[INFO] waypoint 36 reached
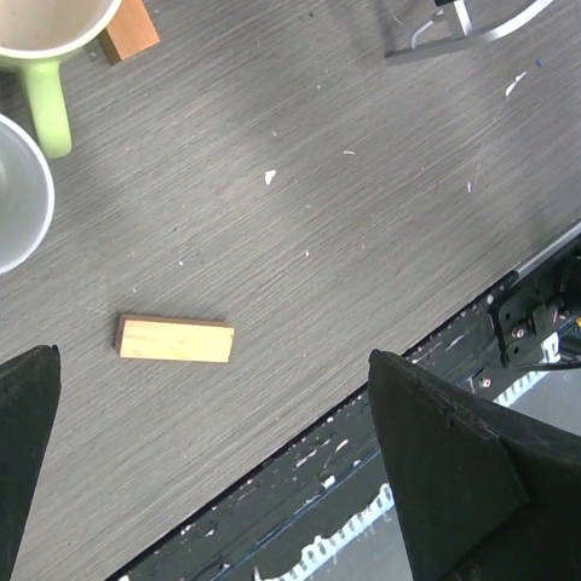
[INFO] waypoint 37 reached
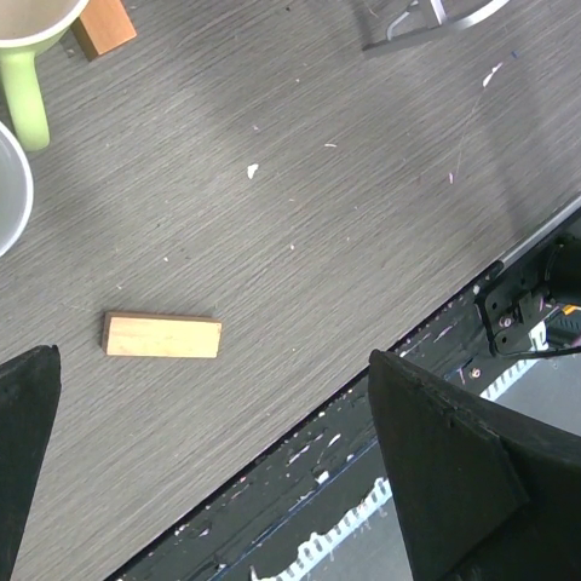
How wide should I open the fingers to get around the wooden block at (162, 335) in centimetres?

2.7 cm

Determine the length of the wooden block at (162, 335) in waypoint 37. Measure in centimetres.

7.7 cm

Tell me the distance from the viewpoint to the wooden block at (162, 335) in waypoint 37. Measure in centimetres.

33.1 cm

